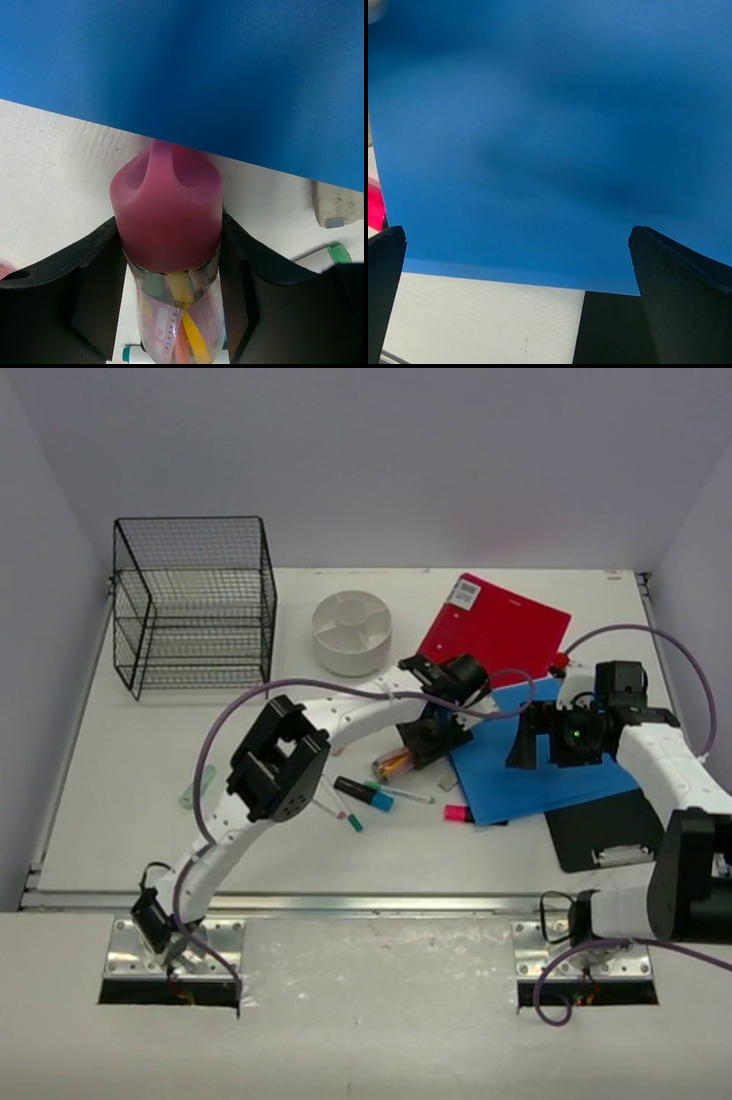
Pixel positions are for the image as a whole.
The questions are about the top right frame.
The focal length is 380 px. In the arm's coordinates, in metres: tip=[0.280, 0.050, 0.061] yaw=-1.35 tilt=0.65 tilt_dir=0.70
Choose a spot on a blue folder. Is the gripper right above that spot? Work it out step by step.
Blue folder: pixel (594, 88)
Where the gripper would land: (554, 192)
Gap right in the picture: about 0.019 m
Gap up in the picture: about 0.054 m
Picture right, in the arm's axes = (cos(yaw), sin(yaw)) = (cos(-1.35), sin(-1.35)) = (0.219, -0.976)
Picture up, in the arm's axes = (-sin(yaw), cos(yaw)) = (0.976, 0.219)
Move = gap right * picture right + gap up * picture up = 0.019 * (0.219, -0.976) + 0.054 * (0.976, 0.219) = (0.057, -0.007) m
Goal = tip + move = (0.280, 0.050) + (0.057, -0.007) = (0.337, 0.043) m
Distance to move = sqrt(0.057^2 + (-0.007)^2) = 0.057 m
Lined up (within 0.02 m)? 0.057 >= 0.02, so no
